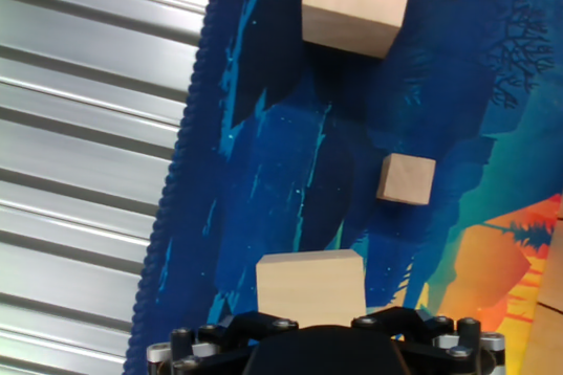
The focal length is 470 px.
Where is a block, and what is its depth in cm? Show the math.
Location: (310, 292)
Edges: (257, 291), (363, 286)
Apparent size = sqrt((363 - 257)**2 + (291 - 286)**2) = 106 px
Real size ~ 6.0 cm
Distance = focal length * real size / apparent size = 470 * 6.0 / 106 = 26.6 cm
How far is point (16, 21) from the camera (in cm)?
32.1
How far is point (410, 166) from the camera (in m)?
0.303
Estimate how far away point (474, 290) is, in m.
0.332
